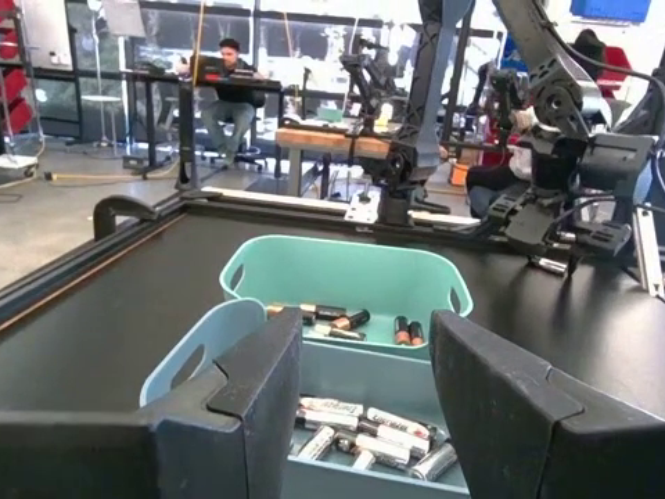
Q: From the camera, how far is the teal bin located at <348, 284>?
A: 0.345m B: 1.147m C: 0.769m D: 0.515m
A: D
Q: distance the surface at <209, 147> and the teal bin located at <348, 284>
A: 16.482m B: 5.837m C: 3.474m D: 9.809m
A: C
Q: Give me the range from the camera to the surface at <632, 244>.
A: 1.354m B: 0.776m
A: B
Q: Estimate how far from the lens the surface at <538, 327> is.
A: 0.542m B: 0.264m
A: A
